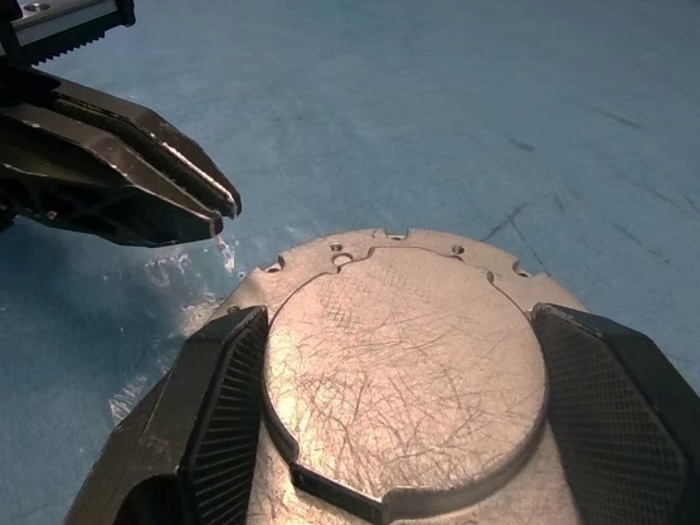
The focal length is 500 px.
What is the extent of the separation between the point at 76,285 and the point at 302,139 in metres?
0.12

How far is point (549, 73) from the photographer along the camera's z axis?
295 millimetres

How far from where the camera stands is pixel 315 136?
0.774 ft

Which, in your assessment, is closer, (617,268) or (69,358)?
(69,358)

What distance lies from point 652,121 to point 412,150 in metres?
0.13

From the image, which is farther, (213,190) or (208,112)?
(208,112)

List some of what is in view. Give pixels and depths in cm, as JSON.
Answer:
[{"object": "lid", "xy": [402, 370], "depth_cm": 9.4}]

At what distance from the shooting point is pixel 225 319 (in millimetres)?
97

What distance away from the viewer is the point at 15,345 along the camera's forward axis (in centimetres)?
15.0

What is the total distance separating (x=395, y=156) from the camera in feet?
0.75

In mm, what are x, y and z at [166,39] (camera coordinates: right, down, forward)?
(-114, -139, 306)

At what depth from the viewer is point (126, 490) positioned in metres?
0.06

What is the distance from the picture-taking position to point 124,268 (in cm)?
17.3

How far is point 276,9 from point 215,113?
0.483 feet

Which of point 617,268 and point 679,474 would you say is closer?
point 679,474

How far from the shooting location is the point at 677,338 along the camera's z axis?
16.1 cm

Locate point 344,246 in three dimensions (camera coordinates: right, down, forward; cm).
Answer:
(-0.1, -0.4, 12.8)

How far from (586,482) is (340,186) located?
15.2 centimetres
